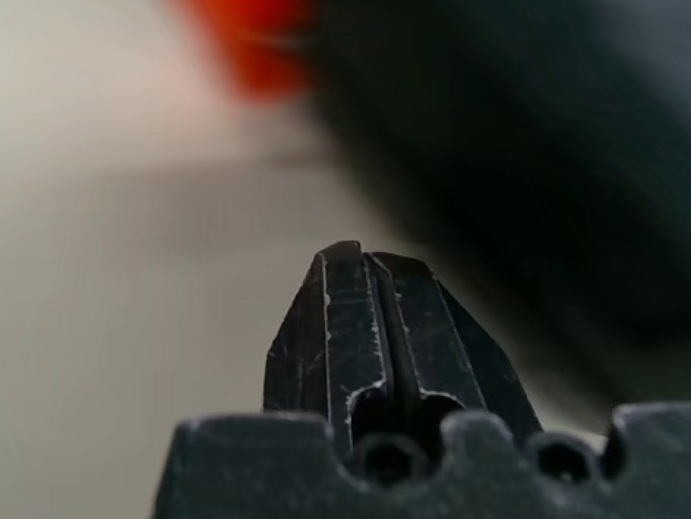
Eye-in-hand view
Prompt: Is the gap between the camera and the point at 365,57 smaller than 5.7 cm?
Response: no

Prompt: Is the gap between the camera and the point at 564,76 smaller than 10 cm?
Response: yes

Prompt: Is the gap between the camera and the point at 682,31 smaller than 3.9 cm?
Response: no

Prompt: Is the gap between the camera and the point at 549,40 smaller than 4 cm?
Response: no

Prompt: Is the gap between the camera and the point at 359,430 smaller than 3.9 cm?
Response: no

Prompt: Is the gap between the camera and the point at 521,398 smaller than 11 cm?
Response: yes

